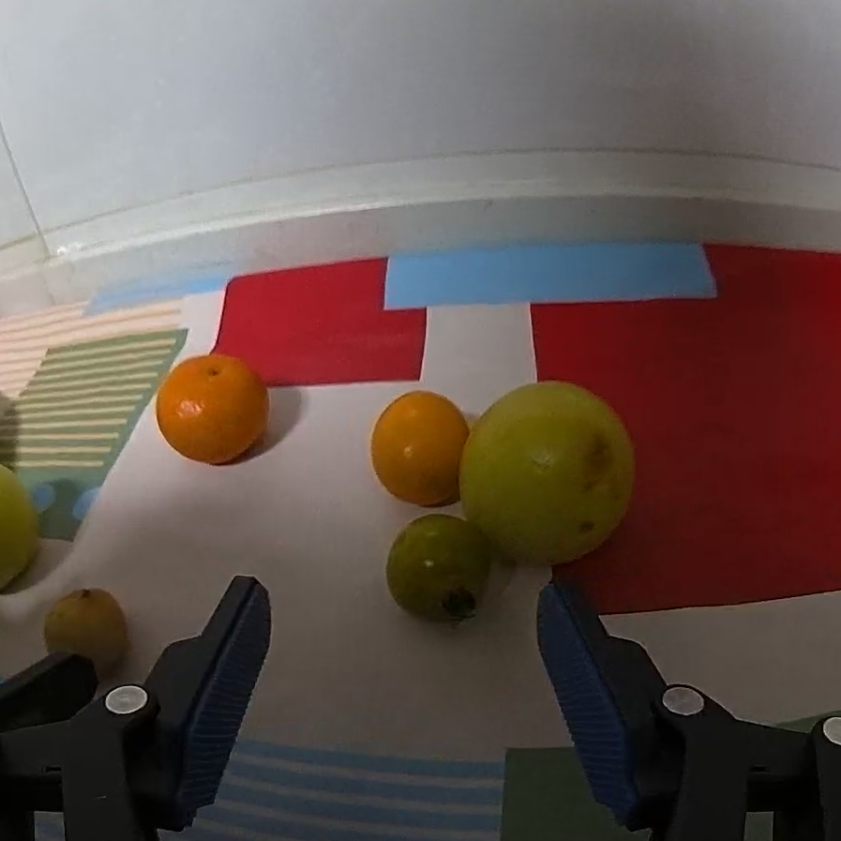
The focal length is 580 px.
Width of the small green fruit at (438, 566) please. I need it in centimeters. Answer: 3 cm.
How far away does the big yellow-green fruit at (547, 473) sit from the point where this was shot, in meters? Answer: 0.13 m.
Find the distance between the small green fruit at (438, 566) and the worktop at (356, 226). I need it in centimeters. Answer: 20 cm.
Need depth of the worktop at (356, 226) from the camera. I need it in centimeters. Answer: 28 cm.
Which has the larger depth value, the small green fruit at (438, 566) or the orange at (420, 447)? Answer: The orange.
